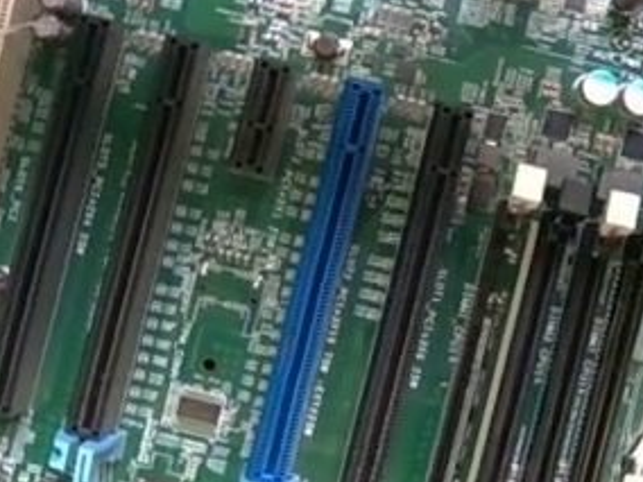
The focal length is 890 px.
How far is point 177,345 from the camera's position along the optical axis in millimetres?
208

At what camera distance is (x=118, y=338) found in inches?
7.84

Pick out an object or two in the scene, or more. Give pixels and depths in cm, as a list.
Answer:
- ram (496, 340): 20.1 cm

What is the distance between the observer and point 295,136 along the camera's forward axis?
20.5 cm

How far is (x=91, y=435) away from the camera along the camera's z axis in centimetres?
19.9

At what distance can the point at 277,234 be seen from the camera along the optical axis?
0.675 feet

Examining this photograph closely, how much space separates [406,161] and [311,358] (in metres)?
0.049

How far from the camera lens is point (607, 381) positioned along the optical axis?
0.648 ft

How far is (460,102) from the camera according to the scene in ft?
0.664

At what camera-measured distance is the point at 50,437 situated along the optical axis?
0.211 meters

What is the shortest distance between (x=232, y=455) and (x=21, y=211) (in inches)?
2.91

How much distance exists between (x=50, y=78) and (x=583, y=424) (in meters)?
0.145

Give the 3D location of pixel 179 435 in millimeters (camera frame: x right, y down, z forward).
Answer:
(-32, 44, 208)

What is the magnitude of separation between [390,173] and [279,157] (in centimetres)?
2.6

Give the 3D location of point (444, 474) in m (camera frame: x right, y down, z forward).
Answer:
(0.028, 0.053, 0.203)
